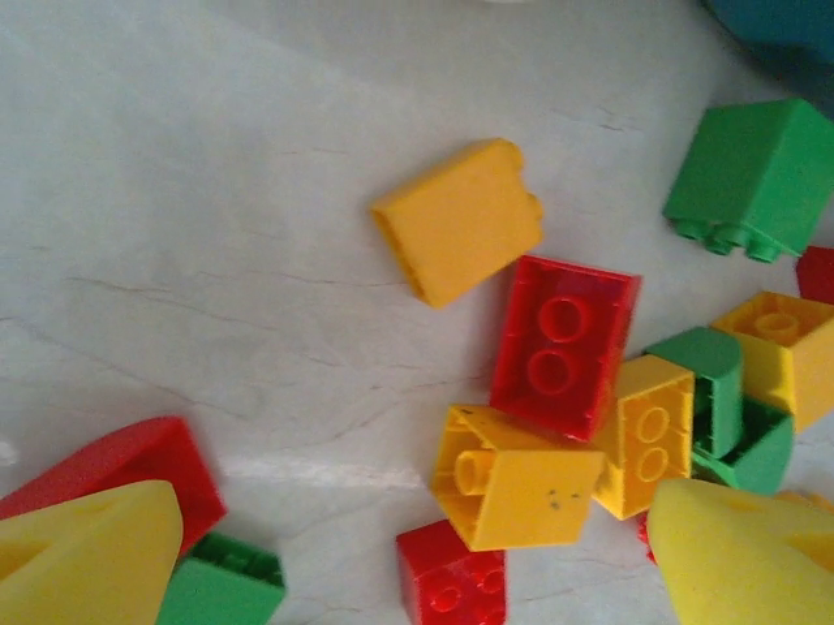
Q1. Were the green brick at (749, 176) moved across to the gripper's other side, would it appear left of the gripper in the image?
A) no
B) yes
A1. B) yes

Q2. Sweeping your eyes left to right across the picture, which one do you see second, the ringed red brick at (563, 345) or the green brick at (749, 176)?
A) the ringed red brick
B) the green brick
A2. B) the green brick

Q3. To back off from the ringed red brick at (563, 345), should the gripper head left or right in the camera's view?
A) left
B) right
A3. A) left

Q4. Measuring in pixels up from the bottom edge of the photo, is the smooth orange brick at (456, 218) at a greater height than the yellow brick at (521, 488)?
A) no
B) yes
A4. B) yes

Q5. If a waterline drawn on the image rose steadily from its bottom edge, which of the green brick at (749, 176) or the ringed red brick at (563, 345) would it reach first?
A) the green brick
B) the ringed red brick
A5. B) the ringed red brick

